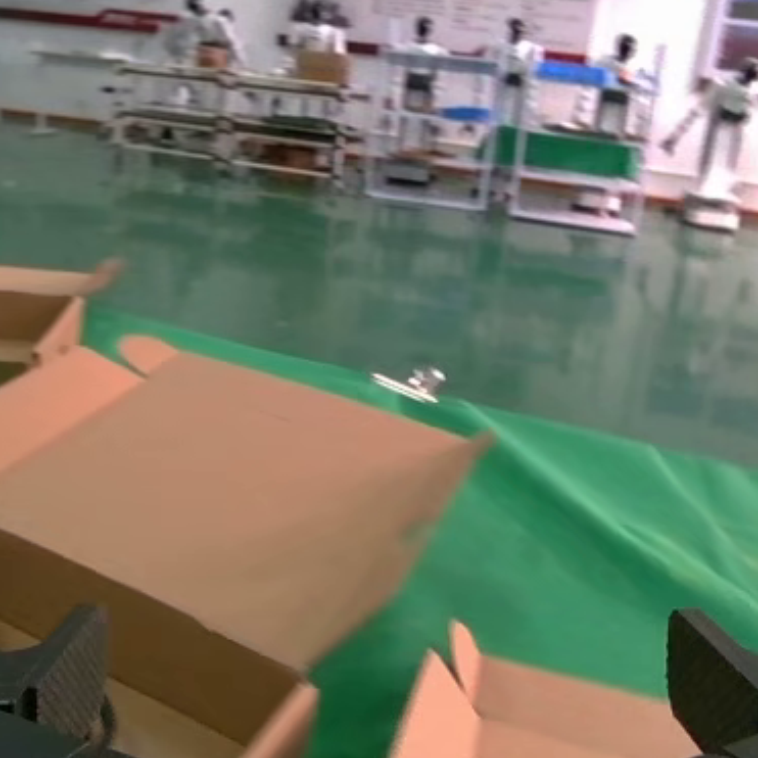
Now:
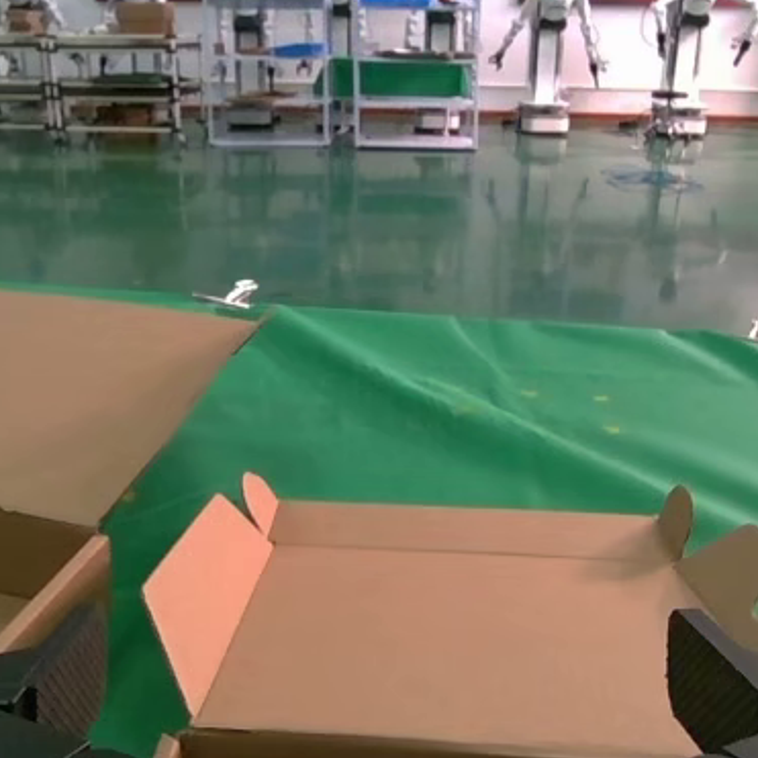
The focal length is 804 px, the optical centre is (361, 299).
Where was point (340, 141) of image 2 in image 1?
[493, 208]
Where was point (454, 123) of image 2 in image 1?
[614, 205]
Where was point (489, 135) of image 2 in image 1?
[649, 221]
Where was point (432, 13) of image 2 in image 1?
[606, 91]
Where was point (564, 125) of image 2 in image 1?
[733, 222]
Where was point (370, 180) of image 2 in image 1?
[519, 251]
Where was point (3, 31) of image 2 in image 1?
[189, 64]
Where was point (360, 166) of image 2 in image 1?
[511, 236]
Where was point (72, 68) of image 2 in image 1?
[246, 105]
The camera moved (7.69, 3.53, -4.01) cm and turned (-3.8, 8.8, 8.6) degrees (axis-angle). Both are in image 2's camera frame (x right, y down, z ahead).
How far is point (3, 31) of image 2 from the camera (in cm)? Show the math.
In image 1: (189, 64)
Lens distortion: small
With the camera's turn undone = (189, 64) rotated by (3.8, -8.8, -8.6) degrees = (9, 32)
Shift in x = 9 - 3 = 6 px, too small to triangulate
Depth by eye ≈ 546.8 cm
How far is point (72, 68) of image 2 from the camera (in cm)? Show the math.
In image 1: (246, 105)
Lens distortion: small
With the camera's turn undone = (246, 105) rotated by (3.8, -8.8, -8.6) degrees = (79, 69)
Shift in x = 79 - 72 = 7 px, too small to triangulate
Depth by eye ≈ 565.5 cm
